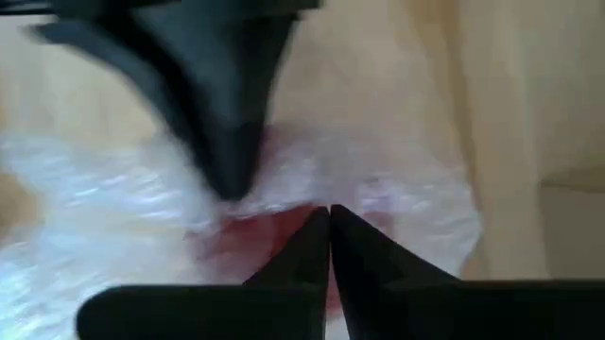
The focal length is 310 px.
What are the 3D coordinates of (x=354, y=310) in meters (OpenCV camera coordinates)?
(0.013, 0.034, 0.075)

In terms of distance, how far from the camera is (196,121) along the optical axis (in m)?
0.114

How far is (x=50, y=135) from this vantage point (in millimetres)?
239

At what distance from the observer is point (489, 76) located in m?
0.222

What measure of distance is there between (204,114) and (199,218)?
0.147 metres

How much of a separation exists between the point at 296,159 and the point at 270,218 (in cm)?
4.9

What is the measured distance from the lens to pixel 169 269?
23.8 centimetres

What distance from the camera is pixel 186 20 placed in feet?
0.293

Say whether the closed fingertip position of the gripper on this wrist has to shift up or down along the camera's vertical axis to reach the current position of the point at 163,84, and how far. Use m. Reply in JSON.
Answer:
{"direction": "up", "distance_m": 0.049}

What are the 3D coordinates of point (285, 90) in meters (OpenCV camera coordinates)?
(-0.013, -0.061, 0.232)

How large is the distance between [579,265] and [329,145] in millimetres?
198

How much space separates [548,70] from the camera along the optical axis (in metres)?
0.218

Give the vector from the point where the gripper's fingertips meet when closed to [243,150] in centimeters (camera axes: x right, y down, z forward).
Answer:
(-3.3, -2.6, 0.7)

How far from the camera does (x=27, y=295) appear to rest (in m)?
0.243

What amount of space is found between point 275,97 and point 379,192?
10.6cm

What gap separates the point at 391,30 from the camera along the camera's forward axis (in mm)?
225

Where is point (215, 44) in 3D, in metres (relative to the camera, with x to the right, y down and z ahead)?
(-0.026, -0.038, 0.092)

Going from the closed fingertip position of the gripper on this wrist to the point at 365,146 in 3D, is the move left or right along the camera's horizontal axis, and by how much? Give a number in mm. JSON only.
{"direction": "right", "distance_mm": 37}

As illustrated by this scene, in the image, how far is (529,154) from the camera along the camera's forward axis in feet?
0.732

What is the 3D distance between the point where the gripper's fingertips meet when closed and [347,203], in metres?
0.127

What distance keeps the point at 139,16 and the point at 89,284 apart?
236mm

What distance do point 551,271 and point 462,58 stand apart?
169mm
